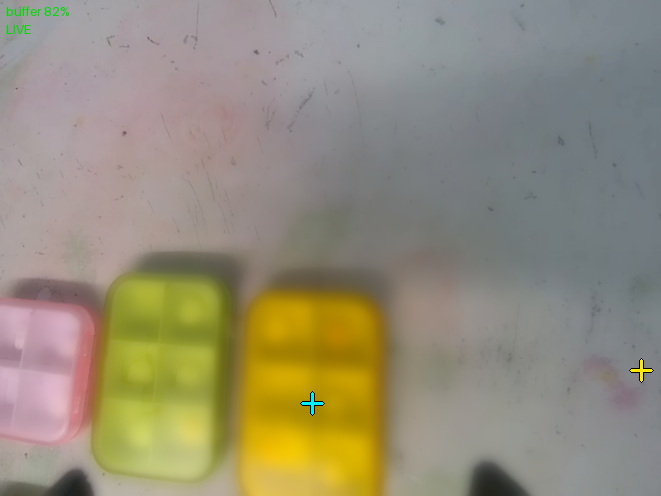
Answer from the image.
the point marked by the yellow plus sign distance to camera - 231 mm
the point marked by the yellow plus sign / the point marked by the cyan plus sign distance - 158 mm
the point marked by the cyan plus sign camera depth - 209 mm
